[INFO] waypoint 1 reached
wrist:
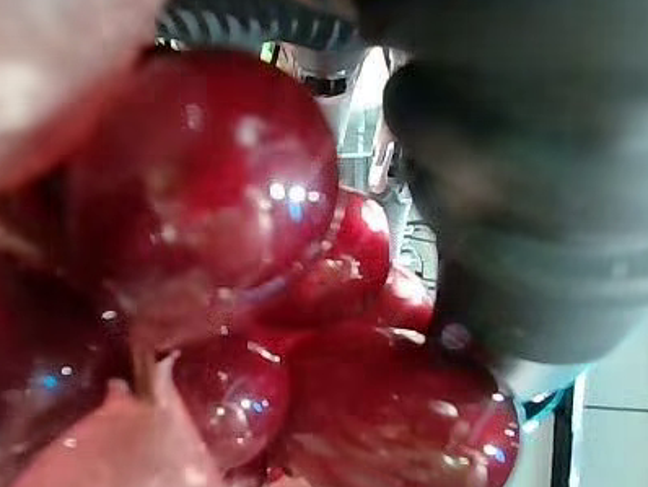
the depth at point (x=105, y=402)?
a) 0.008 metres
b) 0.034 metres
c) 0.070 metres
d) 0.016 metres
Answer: c) 0.070 metres
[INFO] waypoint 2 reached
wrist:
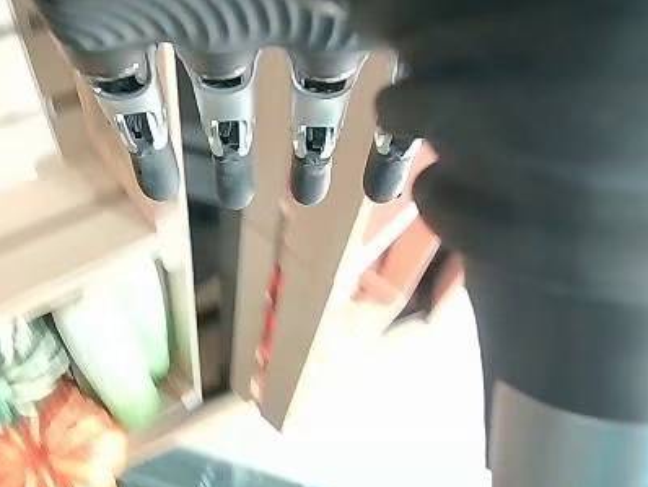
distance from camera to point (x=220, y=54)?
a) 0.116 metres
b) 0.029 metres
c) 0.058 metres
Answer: a) 0.116 metres
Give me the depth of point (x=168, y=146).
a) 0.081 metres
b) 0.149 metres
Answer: b) 0.149 metres
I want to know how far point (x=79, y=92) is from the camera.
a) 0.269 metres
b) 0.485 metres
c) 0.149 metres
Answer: b) 0.485 metres
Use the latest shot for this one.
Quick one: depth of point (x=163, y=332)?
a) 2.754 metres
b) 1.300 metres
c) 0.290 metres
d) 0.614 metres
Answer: d) 0.614 metres
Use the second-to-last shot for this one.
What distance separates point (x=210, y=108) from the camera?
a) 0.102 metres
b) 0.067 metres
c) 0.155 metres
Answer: b) 0.067 metres
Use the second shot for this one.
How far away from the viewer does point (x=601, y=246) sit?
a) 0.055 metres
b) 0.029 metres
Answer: a) 0.055 metres
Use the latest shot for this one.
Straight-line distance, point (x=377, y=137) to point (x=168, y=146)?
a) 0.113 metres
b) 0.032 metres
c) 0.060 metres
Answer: c) 0.060 metres
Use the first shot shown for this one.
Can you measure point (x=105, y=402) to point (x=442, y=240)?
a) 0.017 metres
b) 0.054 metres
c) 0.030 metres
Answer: b) 0.054 metres
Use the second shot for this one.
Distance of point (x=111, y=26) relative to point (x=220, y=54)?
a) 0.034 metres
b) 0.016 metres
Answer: a) 0.034 metres
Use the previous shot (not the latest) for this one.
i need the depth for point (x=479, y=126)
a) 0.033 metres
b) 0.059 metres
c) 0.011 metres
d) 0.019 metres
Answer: b) 0.059 metres
